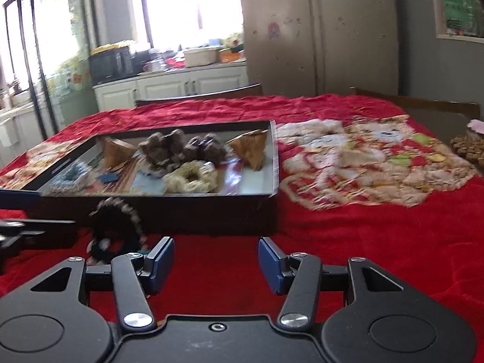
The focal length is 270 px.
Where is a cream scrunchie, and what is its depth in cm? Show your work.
Position in the image: (178, 182)
Edge pixels: (163, 177), (217, 177)
Size in the image = 217 - 163 = 54 px
Actual size ≈ 6.0 cm
Depth = focal length * actual size / size in the image = 270 * 6.0 / 54 = 30.0 cm
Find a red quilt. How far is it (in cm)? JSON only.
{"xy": [228, 286], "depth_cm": 18.1}
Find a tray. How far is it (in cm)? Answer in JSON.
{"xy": [247, 211], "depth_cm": 21.6}
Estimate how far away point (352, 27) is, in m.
1.149
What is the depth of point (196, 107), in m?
0.664
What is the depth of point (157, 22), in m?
2.159
